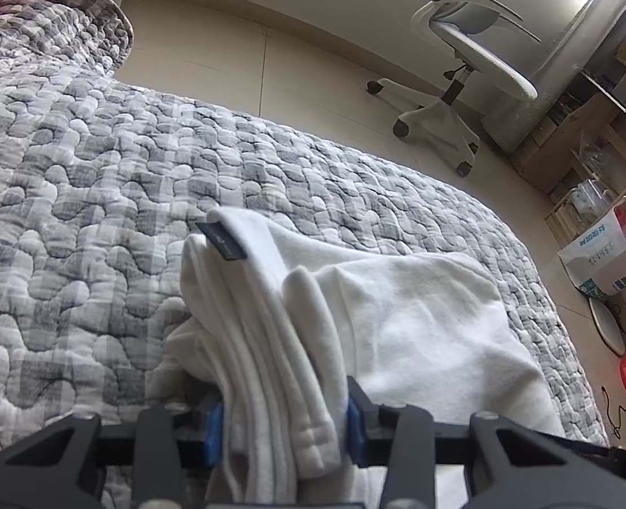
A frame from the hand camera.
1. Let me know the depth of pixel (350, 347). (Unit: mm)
166 millimeters.
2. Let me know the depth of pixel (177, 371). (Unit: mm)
166 millimeters.
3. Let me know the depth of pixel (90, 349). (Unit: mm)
153 millimeters.
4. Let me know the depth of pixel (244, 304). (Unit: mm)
132 millimeters.
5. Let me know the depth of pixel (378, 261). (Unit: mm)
205 millimeters.
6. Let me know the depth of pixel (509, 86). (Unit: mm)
1365 millimeters.
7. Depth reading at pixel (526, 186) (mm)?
2055 millimeters.
